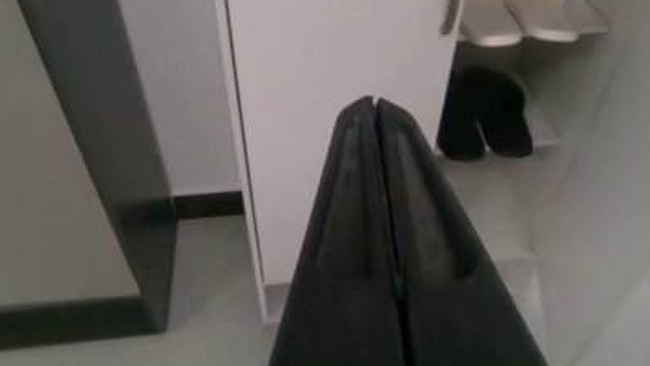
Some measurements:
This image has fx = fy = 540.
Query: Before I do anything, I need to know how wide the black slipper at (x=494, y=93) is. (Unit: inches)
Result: 3.5 in
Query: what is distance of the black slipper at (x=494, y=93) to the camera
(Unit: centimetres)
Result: 90.0 cm
